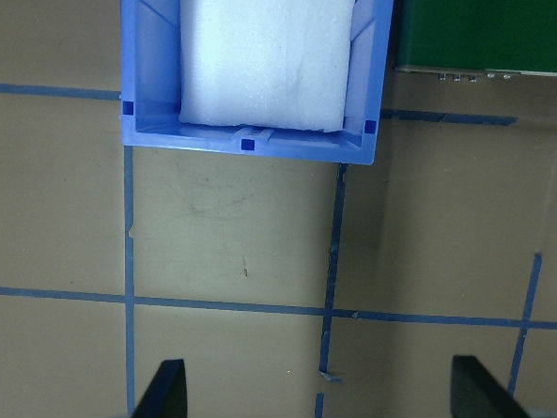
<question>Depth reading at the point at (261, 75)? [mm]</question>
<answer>About 433 mm</answer>
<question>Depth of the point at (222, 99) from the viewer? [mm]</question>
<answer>About 438 mm</answer>
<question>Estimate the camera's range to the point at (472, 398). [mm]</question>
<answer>About 128 mm</answer>
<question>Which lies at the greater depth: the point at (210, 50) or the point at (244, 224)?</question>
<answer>The point at (244, 224)</answer>
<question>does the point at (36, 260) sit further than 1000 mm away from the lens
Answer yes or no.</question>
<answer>No</answer>
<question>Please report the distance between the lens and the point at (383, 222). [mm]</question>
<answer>About 490 mm</answer>
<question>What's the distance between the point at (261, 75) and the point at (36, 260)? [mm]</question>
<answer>About 335 mm</answer>
